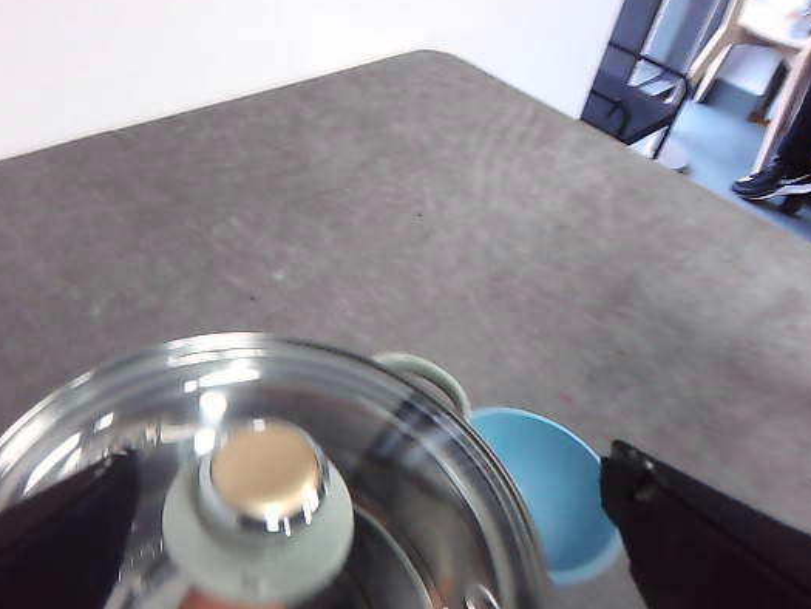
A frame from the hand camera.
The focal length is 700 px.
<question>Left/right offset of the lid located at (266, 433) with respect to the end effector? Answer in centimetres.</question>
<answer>4.0 to the left</answer>
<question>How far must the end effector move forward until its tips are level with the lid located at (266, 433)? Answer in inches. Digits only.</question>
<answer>4.6</answer>
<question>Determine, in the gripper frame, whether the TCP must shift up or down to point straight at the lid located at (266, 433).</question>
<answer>down</answer>
